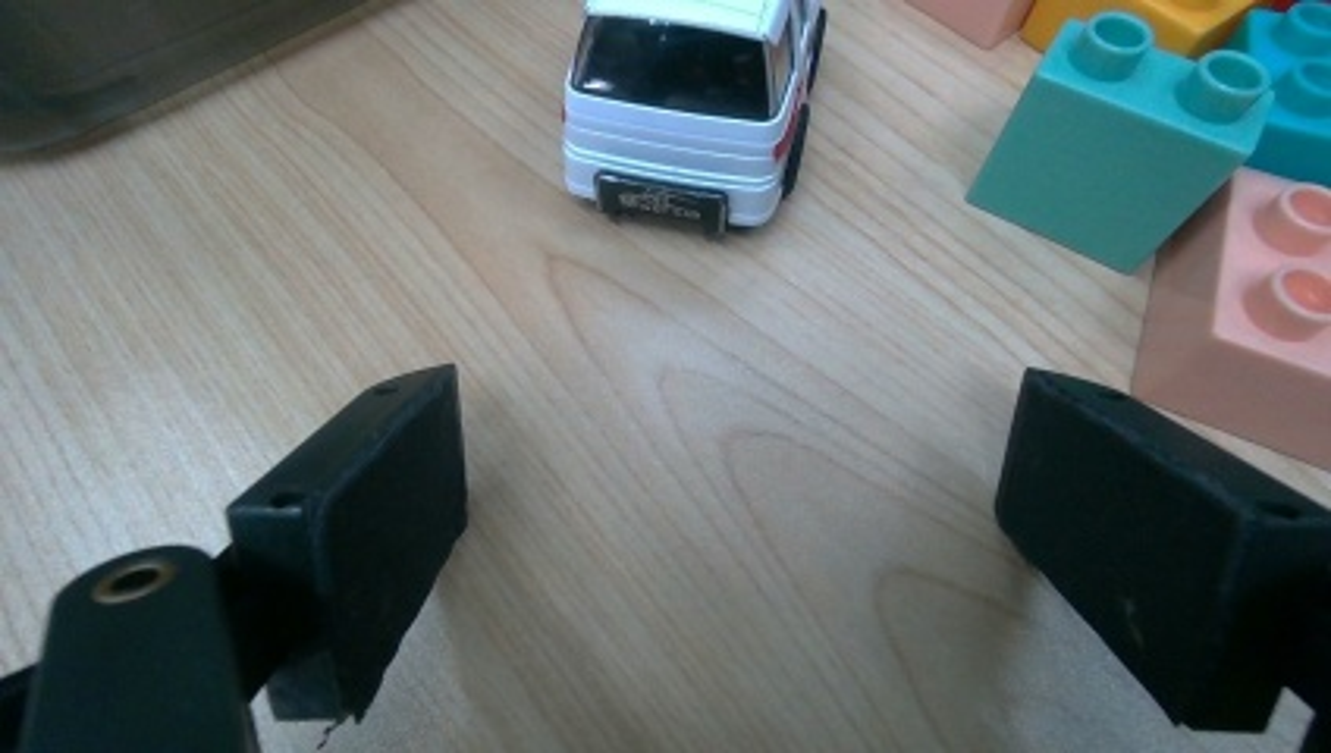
Operator: Provide the 3D position vector of the white toy car in the camera's frame, axes x right, y down, z forward, in cm.
Robot: (0.5, -4.6, 10.2)
